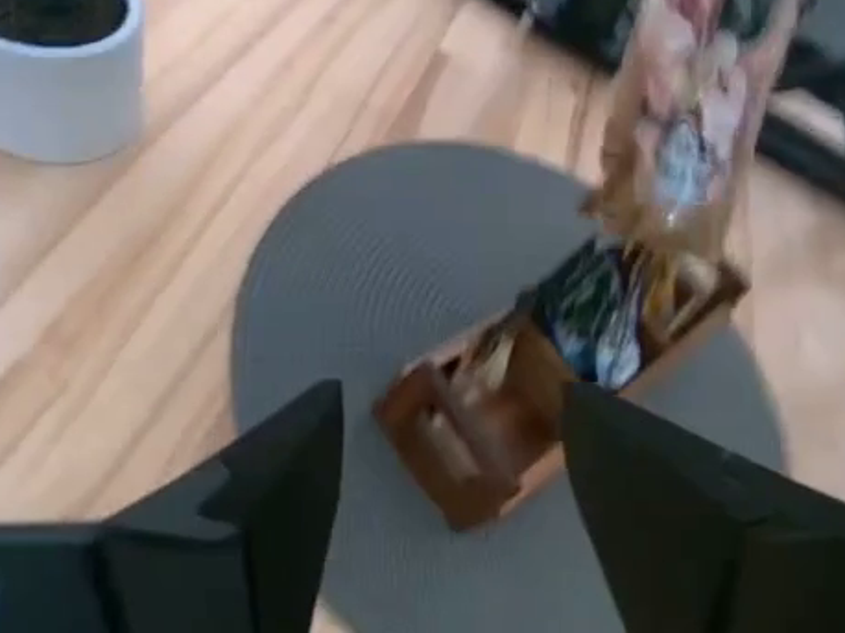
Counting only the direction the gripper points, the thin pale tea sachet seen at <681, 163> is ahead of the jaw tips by 14.0cm.
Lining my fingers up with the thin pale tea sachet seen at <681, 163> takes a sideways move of 9.8cm right.
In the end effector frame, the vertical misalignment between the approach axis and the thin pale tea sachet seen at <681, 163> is 2.9cm up.
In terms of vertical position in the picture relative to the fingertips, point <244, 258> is further up.
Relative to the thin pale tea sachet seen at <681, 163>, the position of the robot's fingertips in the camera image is lower.
